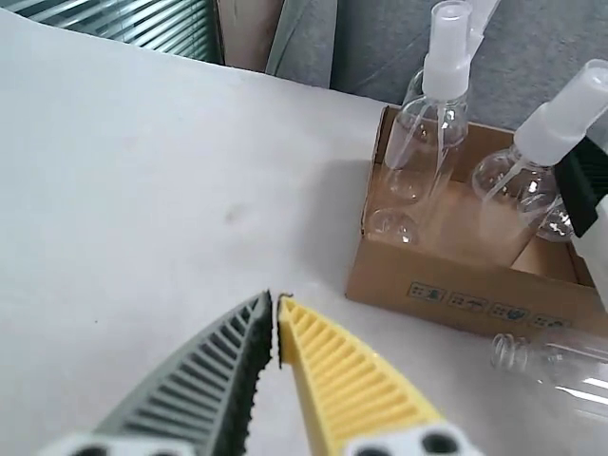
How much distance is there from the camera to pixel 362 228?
0.22m

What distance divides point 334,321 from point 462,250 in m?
0.08

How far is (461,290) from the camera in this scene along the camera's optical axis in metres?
0.22

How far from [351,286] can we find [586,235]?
115 millimetres

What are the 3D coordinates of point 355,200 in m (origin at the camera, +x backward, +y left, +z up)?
(-0.319, -0.038, 0.022)

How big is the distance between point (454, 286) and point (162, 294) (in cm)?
15.7

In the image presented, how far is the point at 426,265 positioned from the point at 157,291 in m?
0.15

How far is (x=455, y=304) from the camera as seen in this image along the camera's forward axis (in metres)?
0.23

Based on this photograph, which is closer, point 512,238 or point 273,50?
point 512,238

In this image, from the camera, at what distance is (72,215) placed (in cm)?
27.3

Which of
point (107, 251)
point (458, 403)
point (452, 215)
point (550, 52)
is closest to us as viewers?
point (458, 403)

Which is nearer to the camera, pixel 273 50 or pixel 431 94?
pixel 431 94

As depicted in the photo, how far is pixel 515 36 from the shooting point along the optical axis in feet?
1.22

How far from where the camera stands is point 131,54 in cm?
45.2

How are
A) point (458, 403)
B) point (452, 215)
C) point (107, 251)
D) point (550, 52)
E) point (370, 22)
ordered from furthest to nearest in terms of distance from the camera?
point (370, 22)
point (550, 52)
point (452, 215)
point (107, 251)
point (458, 403)

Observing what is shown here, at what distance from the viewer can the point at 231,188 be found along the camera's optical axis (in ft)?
1.02

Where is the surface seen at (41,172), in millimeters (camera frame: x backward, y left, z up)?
(-299, 183, 40)

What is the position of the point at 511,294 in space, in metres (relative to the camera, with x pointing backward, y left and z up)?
(-0.218, -0.104, -0.033)

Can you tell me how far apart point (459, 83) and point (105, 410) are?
226 millimetres

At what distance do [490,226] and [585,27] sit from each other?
261 mm

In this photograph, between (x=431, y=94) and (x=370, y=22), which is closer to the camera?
(x=431, y=94)

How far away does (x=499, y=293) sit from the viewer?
0.22 meters

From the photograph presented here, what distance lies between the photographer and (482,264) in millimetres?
210
